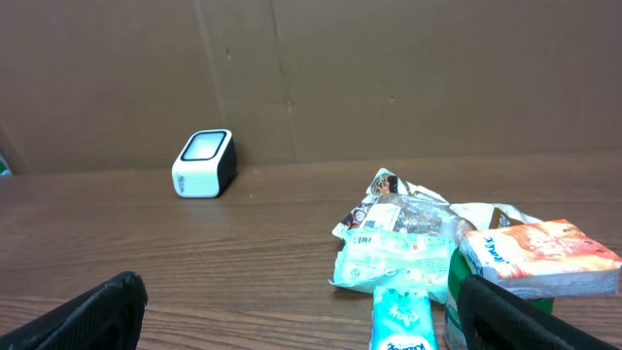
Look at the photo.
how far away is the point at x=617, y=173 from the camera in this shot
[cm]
about 46.3 cm
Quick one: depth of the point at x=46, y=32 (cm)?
about 64.9 cm
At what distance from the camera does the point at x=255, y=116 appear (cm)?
about 63.6 cm
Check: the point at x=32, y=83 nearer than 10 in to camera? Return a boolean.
false
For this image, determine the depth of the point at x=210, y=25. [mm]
about 574 mm
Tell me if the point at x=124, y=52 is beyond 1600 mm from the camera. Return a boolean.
false
